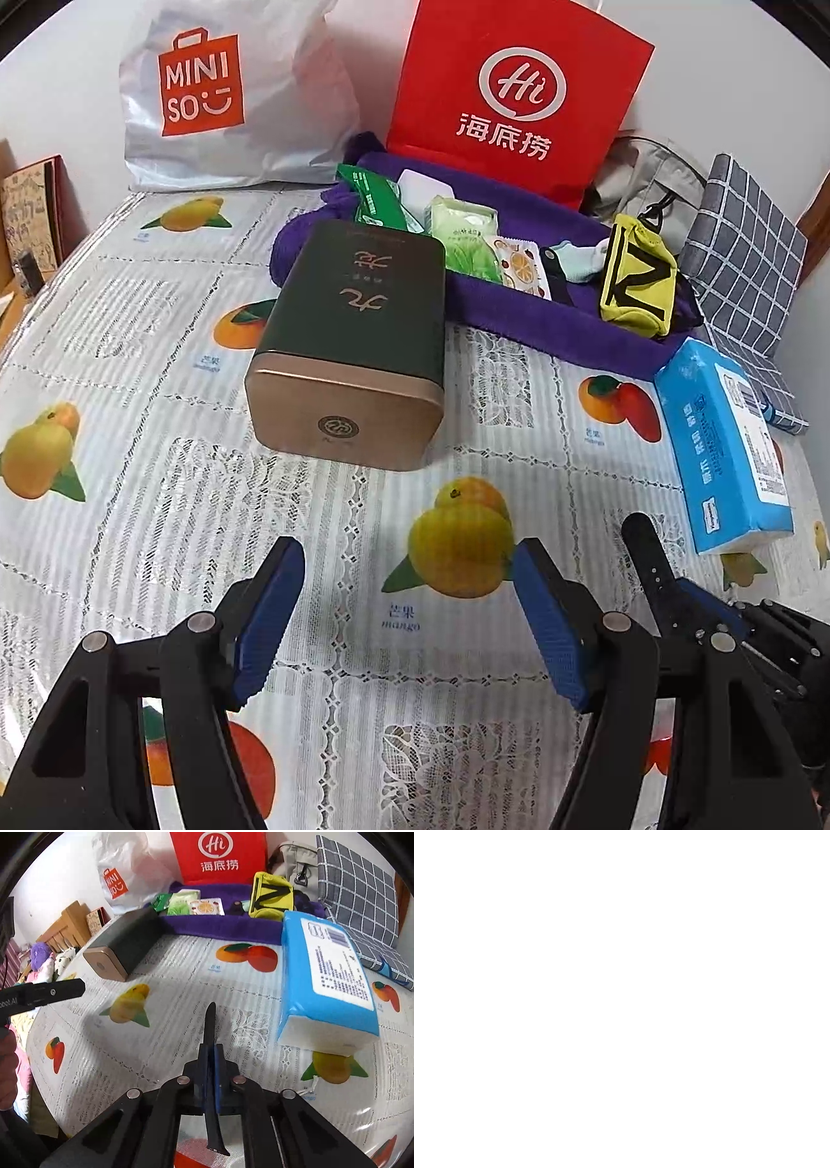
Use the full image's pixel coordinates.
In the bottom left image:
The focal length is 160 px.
[request] In terms of distance to the camera, which is greater: the thin dark strap seen at column 210, row 1023 or the surface at column 227, row 900?
[reply] surface at column 227, row 900
[request] Which is the more distant of the blue tissue pack seen at column 329, row 977 and the surface at column 224, row 1091?
[reply] blue tissue pack seen at column 329, row 977
[request] How far away from the viewer does the surface at column 228, row 966 sit? Give it in inches. Round it. Leave out the unit.
[reply] 8
[request] Is the distance from the camera to the surface at column 137, row 957 greater than the distance to the surface at column 344, row 1020? Return a boolean.
[reply] true
[request] Tell me the distance from the camera to the surface at column 77, row 1007. Give it in inches. Round it. Leave out the unit.
[reply] 8
[request] How far away does the surface at column 190, row 1011 sit from the point where this was shot? Give it in inches. Round it. Leave out the unit.
[reply] 7
